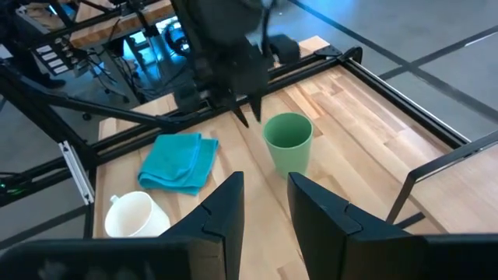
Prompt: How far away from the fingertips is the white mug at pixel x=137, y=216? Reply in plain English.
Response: About 0.422 metres.

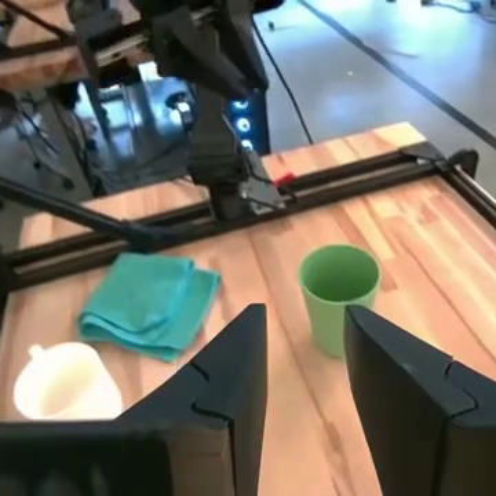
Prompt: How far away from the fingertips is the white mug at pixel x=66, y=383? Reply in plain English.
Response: About 0.449 metres.

